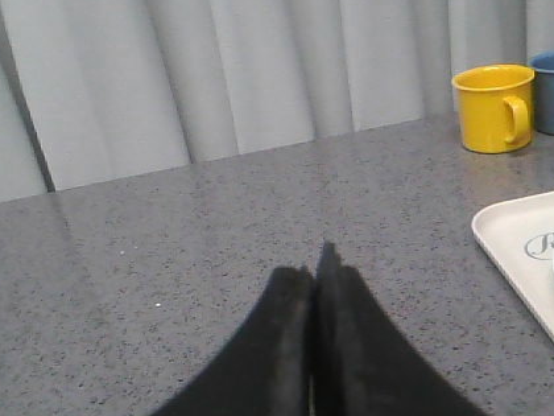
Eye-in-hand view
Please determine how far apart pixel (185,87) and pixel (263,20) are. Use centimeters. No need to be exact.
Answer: 12 cm.
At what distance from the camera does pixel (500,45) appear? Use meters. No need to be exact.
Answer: 0.72 m.
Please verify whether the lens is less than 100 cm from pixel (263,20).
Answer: Yes.
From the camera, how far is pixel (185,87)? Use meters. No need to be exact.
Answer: 0.72 m.
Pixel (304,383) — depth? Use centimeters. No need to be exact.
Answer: 8 cm.
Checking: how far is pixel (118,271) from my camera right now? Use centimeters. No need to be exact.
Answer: 55 cm.
